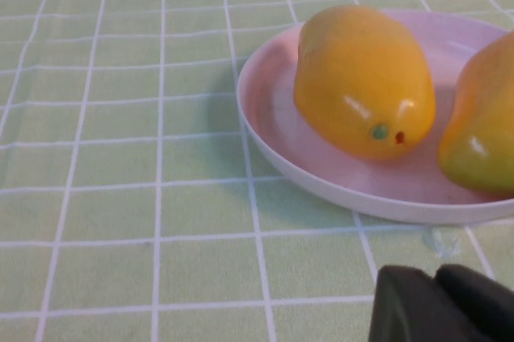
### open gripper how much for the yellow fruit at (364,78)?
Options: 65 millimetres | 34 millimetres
65 millimetres

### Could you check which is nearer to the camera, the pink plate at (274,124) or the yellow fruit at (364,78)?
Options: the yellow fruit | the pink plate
the yellow fruit

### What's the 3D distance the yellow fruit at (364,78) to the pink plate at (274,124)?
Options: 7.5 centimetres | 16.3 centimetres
7.5 centimetres

